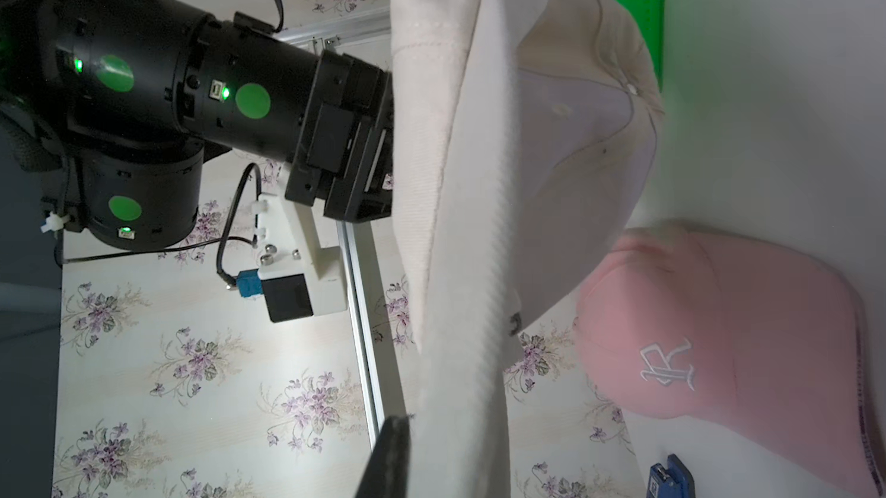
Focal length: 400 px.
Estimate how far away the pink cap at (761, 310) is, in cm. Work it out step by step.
Physical size ≈ 14.5 cm
Endpoints: (719, 423), (785, 249)
Size in pixels = sqrt((785 - 719)^2 + (423 - 249)^2) = 186 px
Distance = focal length * physical size / size in pixels = 400 * 14.5 / 186 = 31.2 cm
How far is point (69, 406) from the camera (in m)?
0.701
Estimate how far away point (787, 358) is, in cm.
25.9
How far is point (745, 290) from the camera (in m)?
0.298
